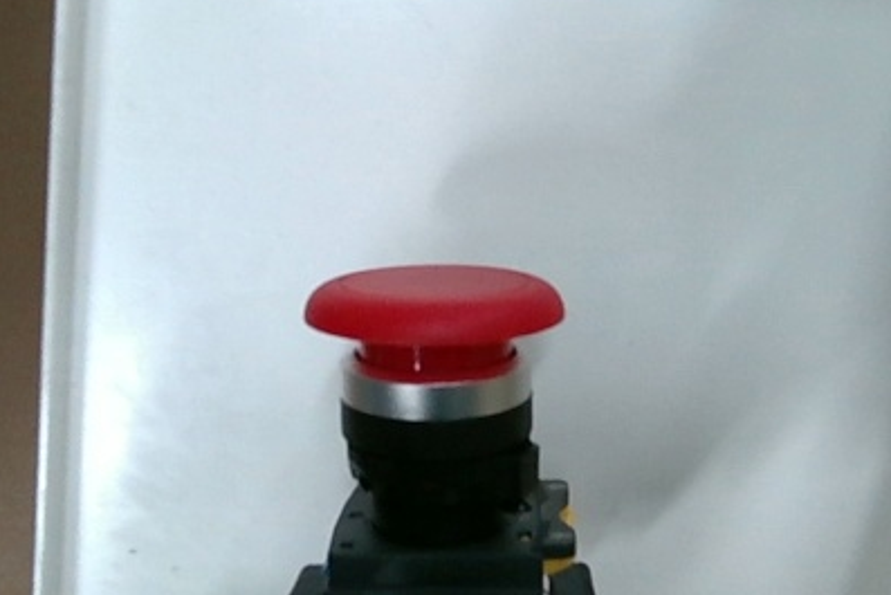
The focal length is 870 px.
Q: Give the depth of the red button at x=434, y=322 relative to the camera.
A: 13.4 cm
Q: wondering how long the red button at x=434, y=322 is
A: 4.0 cm
